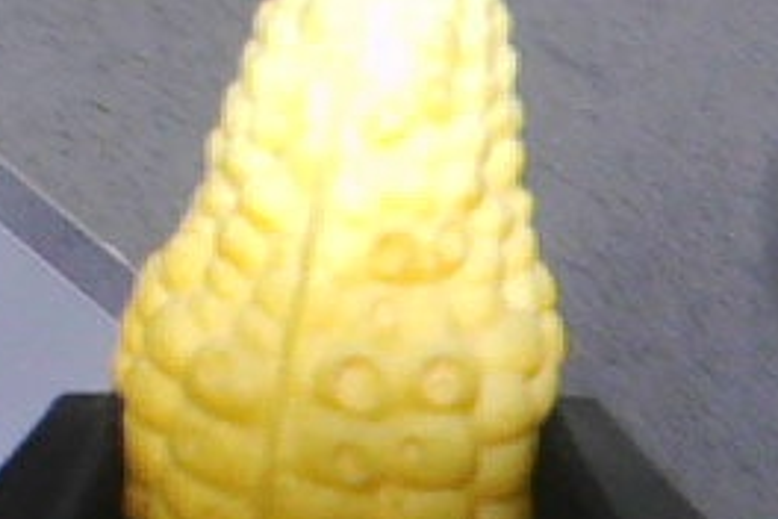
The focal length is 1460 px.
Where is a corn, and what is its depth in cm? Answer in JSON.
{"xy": [343, 331], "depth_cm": 10.0}
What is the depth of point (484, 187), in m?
0.10
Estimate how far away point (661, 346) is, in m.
0.62
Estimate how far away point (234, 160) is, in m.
0.11
